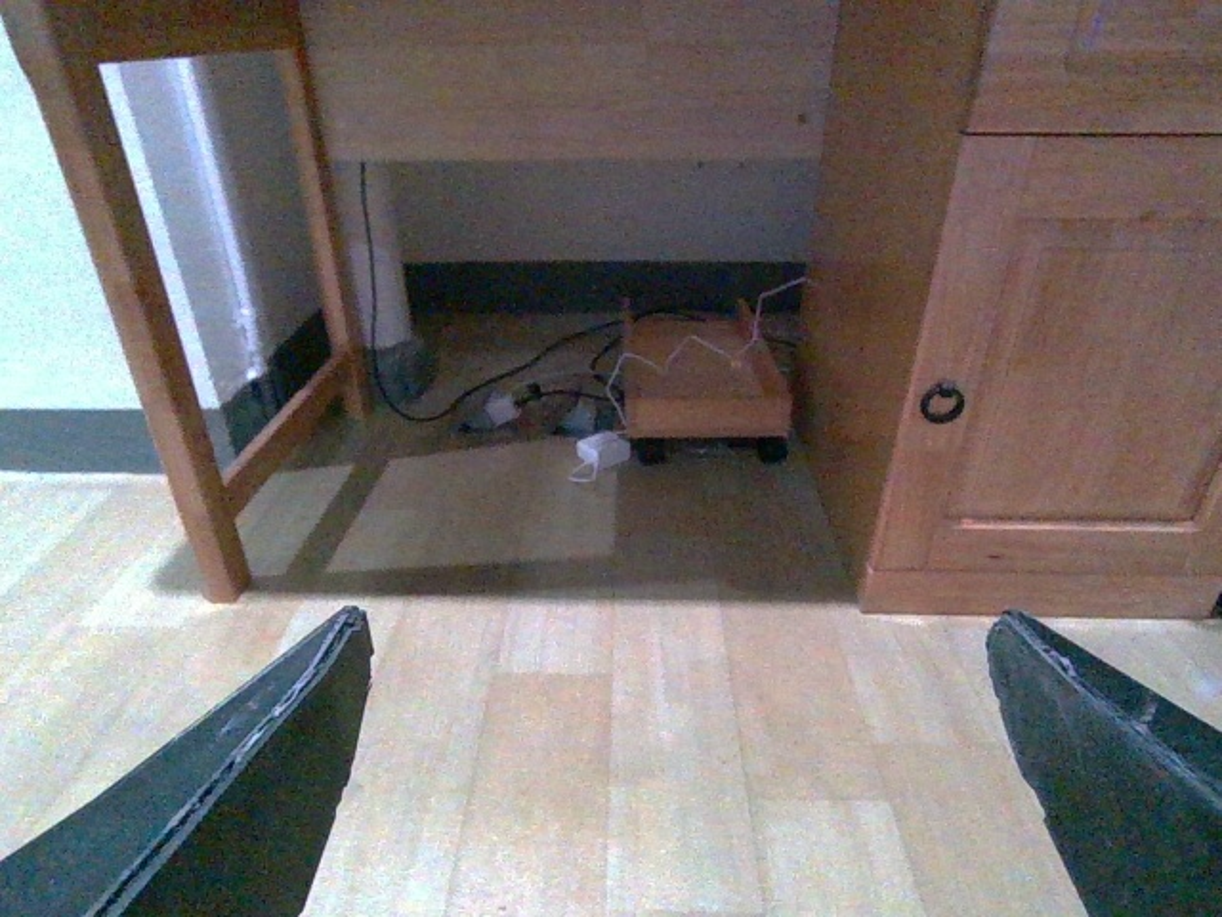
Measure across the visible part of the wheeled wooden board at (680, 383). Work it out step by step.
Physical size ≈ 25.8 cm
Opposite edges: (624, 385), (785, 382)
Apparent size = √((785 − 624)² + (385 − 382)²) = 161 px
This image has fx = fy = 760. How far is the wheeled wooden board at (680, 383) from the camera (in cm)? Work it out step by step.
Distance from the camera = focal length × physical size ÷ apparent size = 760 × 25.8 ÷ 161 = 121.8 cm
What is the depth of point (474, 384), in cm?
148.3
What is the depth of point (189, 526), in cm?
84.2
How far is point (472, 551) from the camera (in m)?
1.014
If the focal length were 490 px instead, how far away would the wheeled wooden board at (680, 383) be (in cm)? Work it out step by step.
Distance from the camera = focal length × physical size ÷ apparent size = 490 × 25.8 ÷ 161 = 78.5 cm
